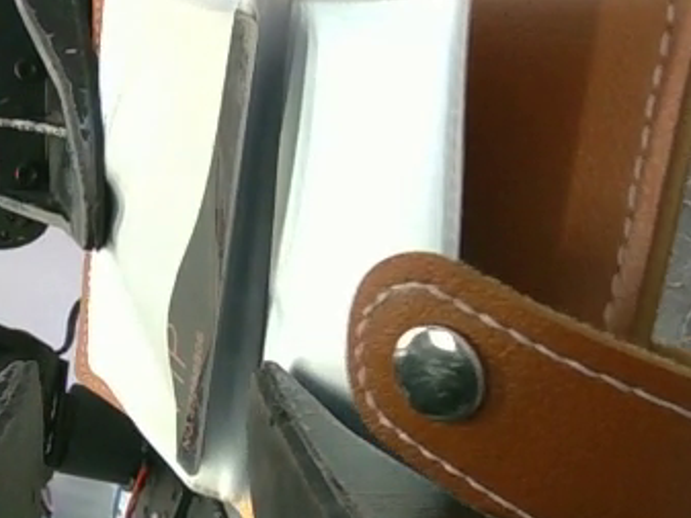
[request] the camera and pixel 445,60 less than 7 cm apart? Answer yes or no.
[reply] no
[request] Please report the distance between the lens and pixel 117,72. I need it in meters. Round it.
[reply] 0.19 m or so.
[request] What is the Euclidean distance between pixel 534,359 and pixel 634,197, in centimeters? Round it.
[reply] The distance is about 2 cm.
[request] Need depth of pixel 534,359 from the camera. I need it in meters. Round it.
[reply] It's roughly 0.10 m from the lens.
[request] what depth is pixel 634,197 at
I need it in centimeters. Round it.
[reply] It's 11 cm away.
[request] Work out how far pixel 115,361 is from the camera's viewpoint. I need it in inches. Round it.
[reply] Looks like 7 in.
